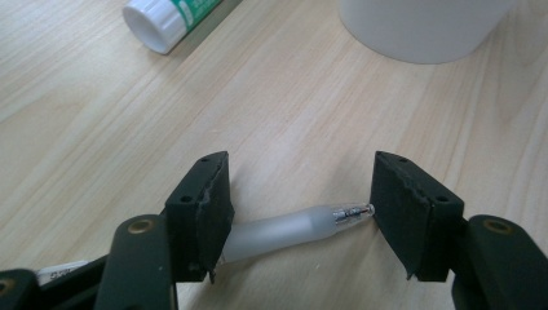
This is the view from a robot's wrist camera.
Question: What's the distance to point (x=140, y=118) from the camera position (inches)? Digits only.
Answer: 5.0

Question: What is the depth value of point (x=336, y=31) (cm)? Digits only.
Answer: 15.2

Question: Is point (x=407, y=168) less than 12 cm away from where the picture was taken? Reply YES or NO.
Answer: YES

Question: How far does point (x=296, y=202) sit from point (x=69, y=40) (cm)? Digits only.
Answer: 14.6

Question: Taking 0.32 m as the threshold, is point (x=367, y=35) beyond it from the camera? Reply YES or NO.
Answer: NO

